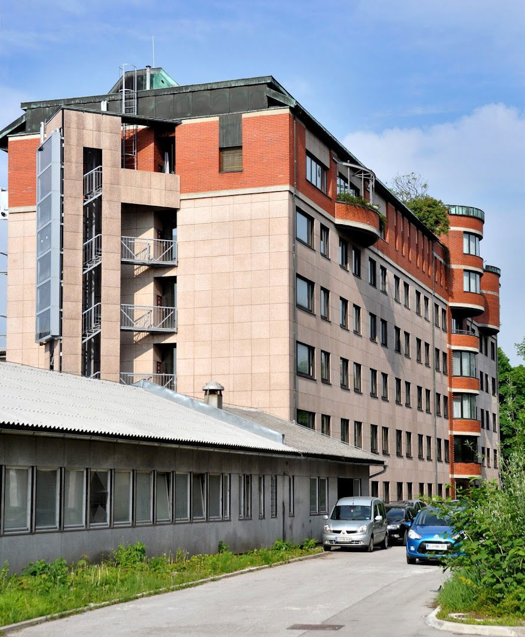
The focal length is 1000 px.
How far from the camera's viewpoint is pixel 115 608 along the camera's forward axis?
1670cm

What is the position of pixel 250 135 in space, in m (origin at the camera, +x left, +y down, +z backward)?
(0.54, -8.17, -44.50)

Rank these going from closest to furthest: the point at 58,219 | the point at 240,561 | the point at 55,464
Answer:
1. the point at 55,464
2. the point at 240,561
3. the point at 58,219

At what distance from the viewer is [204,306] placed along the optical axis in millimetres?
45000

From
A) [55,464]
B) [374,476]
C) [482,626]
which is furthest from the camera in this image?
[374,476]

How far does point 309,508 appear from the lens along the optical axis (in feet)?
124

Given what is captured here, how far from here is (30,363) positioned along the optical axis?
45.0 metres

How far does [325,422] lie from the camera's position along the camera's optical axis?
48.2 meters

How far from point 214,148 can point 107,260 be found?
7.01 metres

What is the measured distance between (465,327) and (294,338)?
38.7 meters

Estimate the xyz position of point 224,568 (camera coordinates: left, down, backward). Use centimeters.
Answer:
(91, 599, -2381)

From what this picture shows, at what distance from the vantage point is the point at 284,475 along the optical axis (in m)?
34.5

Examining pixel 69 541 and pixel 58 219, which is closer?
pixel 69 541

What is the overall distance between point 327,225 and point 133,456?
2716 cm

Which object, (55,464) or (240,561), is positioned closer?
(55,464)

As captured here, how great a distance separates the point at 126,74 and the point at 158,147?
16.8 feet

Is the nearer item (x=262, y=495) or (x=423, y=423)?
(x=262, y=495)

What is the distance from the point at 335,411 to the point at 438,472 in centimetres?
2297

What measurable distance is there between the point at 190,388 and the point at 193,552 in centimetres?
1821

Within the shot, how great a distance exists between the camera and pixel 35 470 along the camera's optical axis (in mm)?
20188

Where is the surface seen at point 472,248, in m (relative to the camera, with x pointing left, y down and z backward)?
(-16.14, -5.42, -76.56)

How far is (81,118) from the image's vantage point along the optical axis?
4409 cm

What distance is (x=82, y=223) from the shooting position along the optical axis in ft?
144
